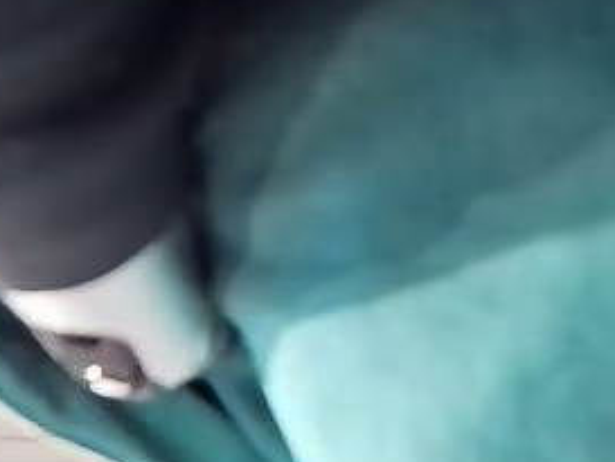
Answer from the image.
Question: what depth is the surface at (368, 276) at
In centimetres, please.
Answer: 7.6

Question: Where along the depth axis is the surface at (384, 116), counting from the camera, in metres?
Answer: 0.072

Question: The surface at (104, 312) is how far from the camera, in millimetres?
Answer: 78

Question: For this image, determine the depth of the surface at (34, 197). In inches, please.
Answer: 2.4

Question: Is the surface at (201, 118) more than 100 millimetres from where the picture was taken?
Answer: nope

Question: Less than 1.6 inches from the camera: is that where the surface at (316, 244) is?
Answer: nope

